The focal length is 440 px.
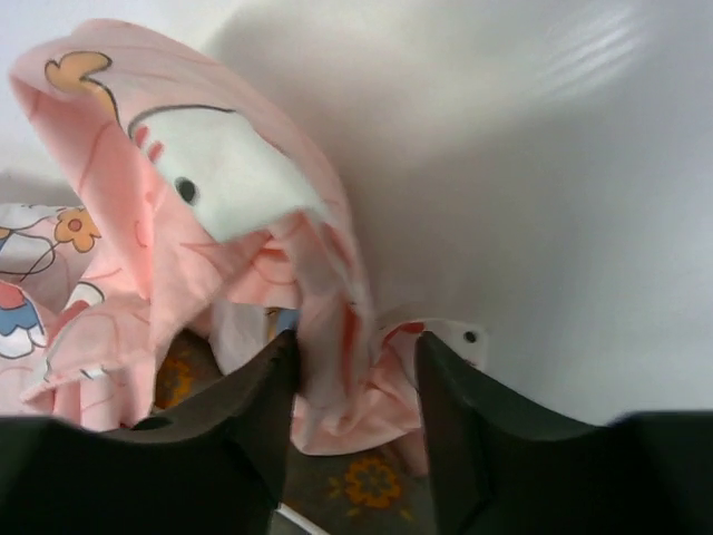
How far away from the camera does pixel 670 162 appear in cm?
11.1

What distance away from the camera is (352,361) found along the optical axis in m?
0.14

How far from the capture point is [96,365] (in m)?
0.14

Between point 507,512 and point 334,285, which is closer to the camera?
point 507,512

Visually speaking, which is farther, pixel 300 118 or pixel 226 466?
pixel 300 118

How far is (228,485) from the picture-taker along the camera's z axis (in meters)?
0.07

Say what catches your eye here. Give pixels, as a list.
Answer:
- pillow [368, 485]

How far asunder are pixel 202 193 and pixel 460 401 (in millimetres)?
68

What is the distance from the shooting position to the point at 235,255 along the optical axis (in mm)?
132

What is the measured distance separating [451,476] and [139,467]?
0.07 meters

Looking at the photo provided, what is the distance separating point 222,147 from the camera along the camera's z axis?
94mm

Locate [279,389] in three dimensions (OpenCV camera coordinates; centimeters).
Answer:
(-2.1, 3.0, 11.2)

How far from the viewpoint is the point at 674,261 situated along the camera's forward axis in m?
0.12

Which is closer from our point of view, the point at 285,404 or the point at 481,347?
the point at 285,404

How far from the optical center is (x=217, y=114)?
0.10 metres

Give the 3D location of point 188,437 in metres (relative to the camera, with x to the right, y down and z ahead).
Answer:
(-0.024, 0.024, 0.062)

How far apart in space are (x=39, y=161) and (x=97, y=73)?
0.751 ft
